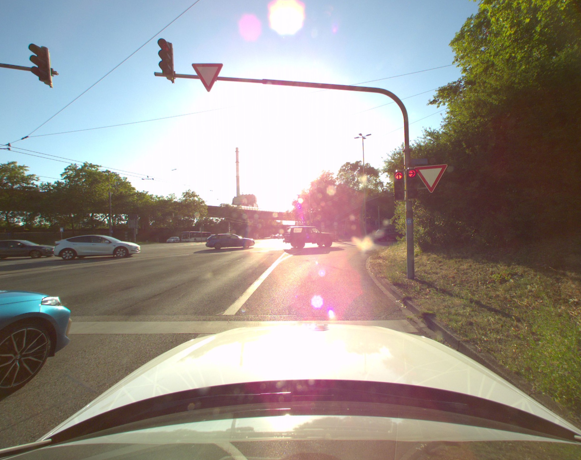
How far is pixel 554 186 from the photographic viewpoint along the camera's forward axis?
6.08m

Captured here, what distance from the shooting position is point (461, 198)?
778 centimetres

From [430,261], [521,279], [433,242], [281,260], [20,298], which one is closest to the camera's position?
[20,298]

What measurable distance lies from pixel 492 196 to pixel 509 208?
1.14 metres

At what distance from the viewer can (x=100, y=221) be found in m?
58.0

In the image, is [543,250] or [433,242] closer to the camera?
[543,250]

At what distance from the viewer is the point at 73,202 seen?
5456cm

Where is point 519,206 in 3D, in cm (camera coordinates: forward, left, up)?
(606, -600, 59)

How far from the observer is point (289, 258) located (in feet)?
44.7

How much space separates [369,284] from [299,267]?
377 cm

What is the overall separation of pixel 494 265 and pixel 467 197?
7.86ft

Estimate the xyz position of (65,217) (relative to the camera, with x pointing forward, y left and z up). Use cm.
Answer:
(5770, 4970, 276)

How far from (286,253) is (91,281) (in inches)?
430

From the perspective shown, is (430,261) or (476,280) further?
(430,261)

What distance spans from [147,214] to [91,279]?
62166 millimetres

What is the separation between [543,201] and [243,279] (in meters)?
8.70

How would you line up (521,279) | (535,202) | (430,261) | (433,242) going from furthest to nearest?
(433,242) > (430,261) > (535,202) > (521,279)

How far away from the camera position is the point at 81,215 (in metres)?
55.1

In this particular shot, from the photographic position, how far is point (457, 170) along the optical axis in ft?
26.3

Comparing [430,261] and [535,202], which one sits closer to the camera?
[535,202]

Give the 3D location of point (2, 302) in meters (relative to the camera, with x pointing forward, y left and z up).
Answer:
(2.56, 2.78, -0.69)

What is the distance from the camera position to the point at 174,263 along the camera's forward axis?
13368 millimetres

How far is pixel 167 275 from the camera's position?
947 cm
